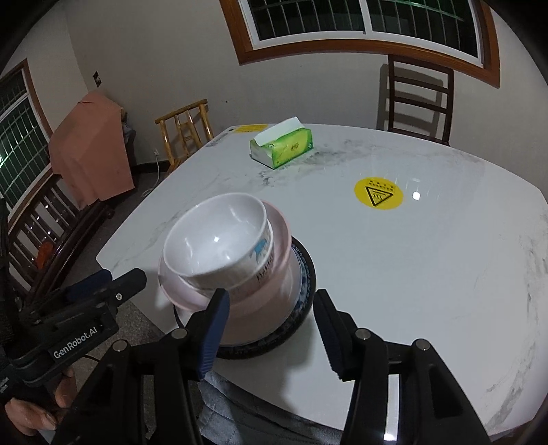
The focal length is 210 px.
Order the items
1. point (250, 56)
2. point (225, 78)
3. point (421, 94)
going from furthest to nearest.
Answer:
point (225, 78), point (250, 56), point (421, 94)

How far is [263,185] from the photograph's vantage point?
0.444 m

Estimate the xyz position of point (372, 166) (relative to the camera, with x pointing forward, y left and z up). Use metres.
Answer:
(0.413, -0.228, 0.156)

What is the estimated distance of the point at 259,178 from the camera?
465 millimetres

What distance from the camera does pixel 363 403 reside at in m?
0.043

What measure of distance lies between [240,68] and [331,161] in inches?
41.92

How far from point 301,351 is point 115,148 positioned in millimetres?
2254

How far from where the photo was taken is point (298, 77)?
931 mm

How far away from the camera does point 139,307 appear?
0.999ft

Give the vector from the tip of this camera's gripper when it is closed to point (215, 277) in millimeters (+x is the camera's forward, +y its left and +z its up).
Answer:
(40, 46, 3)

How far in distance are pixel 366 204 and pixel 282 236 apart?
22.0 centimetres

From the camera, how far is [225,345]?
202mm

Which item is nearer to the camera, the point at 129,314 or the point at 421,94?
the point at 421,94

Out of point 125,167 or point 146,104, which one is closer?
point 146,104

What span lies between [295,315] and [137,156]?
9.046ft

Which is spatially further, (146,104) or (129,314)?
(146,104)

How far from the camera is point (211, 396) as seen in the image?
24.0 cm

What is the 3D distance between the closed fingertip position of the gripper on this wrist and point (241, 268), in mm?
53

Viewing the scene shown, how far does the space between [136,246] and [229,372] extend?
1.165ft

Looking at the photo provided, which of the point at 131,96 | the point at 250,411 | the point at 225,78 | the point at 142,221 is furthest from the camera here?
the point at 131,96

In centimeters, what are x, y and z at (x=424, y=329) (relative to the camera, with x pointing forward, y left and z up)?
(19.1, -19.1, -11.6)

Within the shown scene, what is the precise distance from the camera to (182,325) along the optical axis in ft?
0.743

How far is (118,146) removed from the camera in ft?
5.018

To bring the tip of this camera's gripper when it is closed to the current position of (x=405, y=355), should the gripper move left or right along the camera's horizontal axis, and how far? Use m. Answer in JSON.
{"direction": "right", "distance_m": 0.054}

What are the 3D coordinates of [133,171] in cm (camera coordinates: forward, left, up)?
(229.0, 184.3, 87.2)

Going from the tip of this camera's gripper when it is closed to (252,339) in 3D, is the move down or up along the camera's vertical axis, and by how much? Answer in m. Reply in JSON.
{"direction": "down", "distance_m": 0.071}

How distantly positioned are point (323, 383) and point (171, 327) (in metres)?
0.225
